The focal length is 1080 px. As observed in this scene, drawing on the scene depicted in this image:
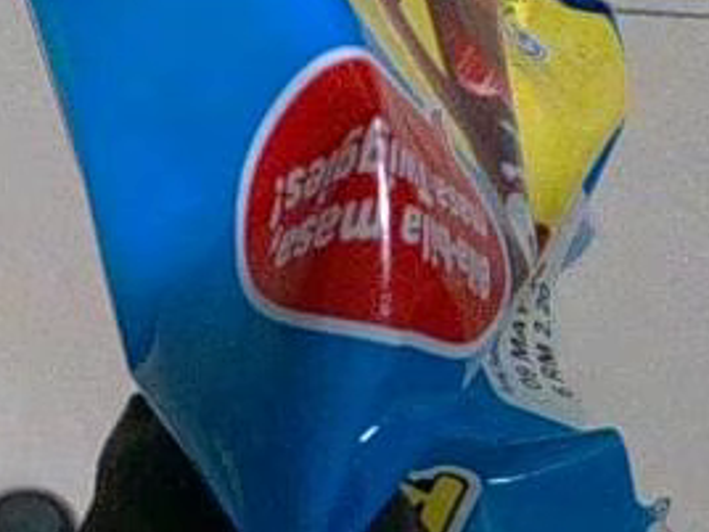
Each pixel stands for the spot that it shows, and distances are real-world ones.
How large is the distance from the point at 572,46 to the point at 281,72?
0.09 m

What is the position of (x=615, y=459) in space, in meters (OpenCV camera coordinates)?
(0.029, 0.022, 0.128)

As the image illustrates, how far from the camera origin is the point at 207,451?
0.224 ft

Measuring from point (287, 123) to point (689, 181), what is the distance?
71.0 cm

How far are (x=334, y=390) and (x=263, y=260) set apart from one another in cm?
1.1

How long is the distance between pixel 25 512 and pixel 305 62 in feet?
1.85

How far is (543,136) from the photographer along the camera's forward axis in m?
0.14

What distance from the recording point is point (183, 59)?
7.9cm

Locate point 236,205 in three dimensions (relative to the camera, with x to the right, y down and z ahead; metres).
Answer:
(-0.008, -0.004, 0.074)

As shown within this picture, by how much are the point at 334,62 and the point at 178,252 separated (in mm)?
17

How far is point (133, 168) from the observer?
7.8 centimetres

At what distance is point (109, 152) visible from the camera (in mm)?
79

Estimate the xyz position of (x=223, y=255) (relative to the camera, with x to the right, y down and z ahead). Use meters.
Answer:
(-0.009, -0.001, 0.073)

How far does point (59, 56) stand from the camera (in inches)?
3.25

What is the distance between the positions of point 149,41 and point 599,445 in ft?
0.24

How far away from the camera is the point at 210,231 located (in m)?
0.07

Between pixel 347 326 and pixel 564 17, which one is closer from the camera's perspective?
pixel 347 326

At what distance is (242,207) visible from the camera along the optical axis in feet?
0.24

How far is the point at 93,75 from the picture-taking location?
0.08 meters
